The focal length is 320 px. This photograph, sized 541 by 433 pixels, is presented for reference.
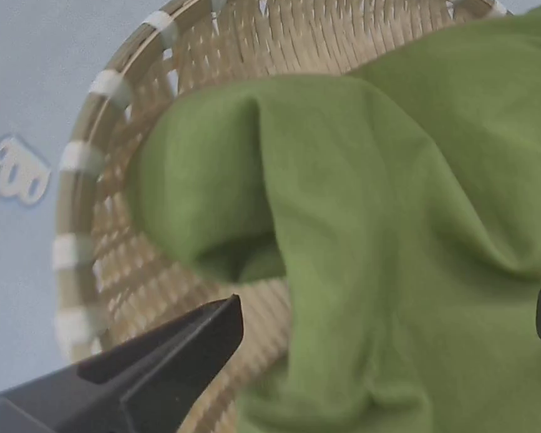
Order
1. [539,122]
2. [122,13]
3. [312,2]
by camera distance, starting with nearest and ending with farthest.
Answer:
[539,122] → [312,2] → [122,13]

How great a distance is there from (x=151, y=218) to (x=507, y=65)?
153mm

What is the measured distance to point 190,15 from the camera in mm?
117

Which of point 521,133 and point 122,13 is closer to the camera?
point 521,133

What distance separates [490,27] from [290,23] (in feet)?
0.341

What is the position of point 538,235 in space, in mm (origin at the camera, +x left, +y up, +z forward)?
(-101, -13, 99)

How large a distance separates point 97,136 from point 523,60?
6.64 inches

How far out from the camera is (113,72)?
0.105 meters

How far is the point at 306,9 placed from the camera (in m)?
0.148

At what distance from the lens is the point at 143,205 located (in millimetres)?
117

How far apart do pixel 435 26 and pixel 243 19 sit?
0.109 m

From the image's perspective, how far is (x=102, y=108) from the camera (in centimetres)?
10.5

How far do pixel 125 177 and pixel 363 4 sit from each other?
143mm

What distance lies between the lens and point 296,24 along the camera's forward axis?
6.13 inches

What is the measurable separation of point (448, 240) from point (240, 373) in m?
0.113

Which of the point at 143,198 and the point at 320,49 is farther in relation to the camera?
the point at 320,49

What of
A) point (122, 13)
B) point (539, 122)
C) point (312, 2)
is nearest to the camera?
point (539, 122)

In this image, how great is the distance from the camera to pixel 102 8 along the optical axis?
20.1 centimetres

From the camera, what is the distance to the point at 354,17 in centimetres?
15.3

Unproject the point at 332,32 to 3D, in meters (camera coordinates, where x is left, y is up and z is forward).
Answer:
(-0.030, 0.102, 0.161)

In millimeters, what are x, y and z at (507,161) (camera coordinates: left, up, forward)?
(-92, 19, 104)

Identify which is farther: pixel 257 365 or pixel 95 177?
pixel 257 365

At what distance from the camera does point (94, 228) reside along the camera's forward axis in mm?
111
